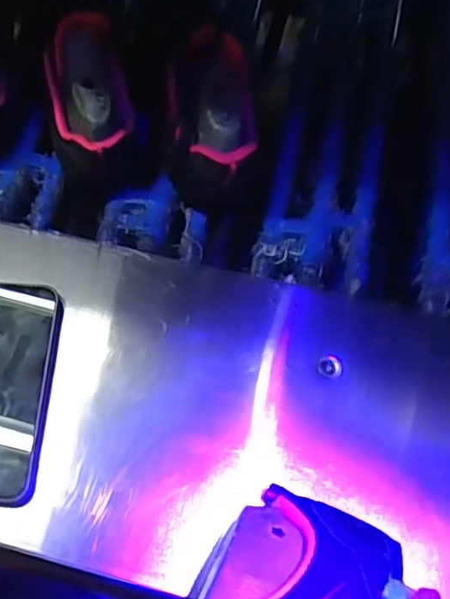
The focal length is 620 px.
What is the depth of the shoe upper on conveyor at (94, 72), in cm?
51.9
